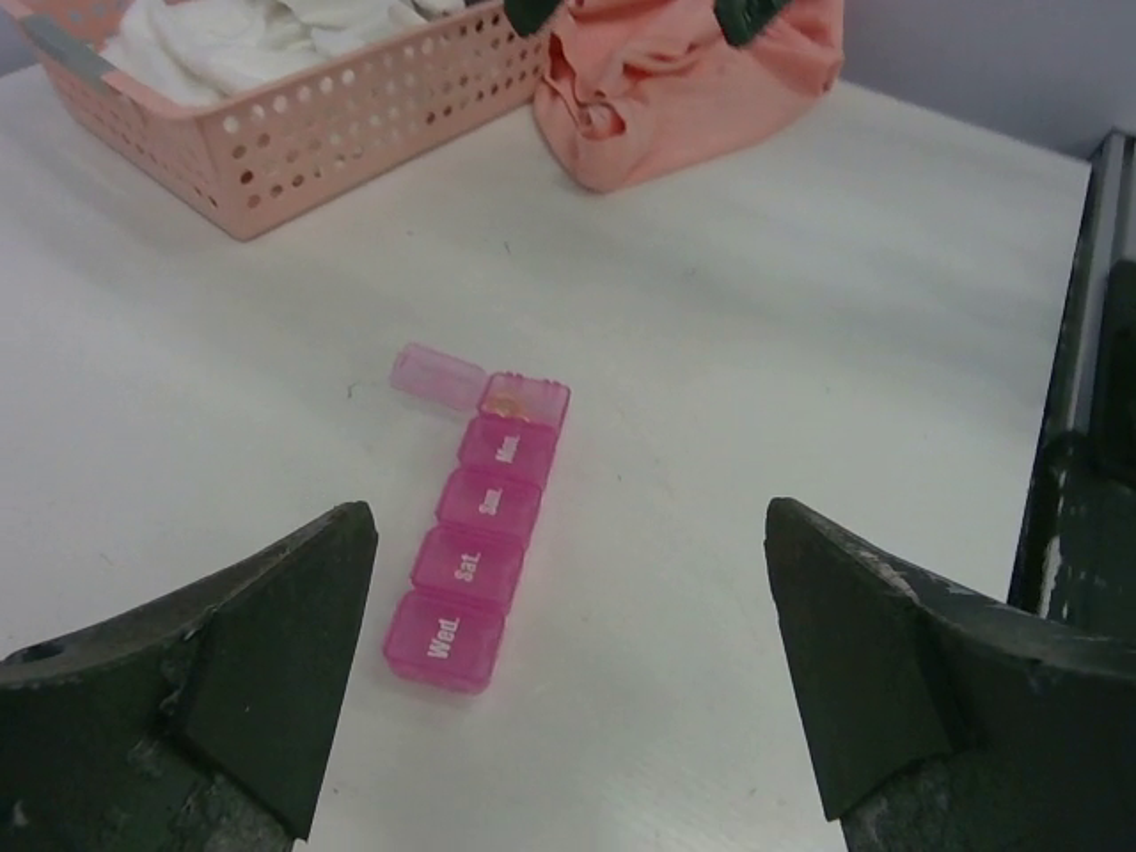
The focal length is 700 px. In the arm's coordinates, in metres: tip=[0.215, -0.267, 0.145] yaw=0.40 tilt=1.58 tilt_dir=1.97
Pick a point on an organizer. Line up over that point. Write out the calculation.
Organizer: at (448, 625)
Going straight down, the gripper lands at: (551, 713)
Error right in the image ≈ -0.037 m
Error up in the image ≈ 0.022 m
Image right, in the arm's axes = (cos(yaw), sin(yaw)) = (cos(0.40), sin(0.40)) = (0.921, 0.389)
Image up, in the arm's axes = (-sin(yaw), cos(yaw)) = (-0.389, 0.921)
Move = error right × image right + error up × image up = -0.037 × (0.921, 0.389) + 0.022 × (-0.389, 0.921) = (-0.043, 0.006) m
Goal = tip + move = (0.215, -0.267) + (-0.043, 0.006) = (0.172, -0.261) m
Length of the move = √((-0.043)² + 0.006²) = 0.043 m
Lined up to begin with (within 0.02 m)? 0.043 ≥ 0.02, so no
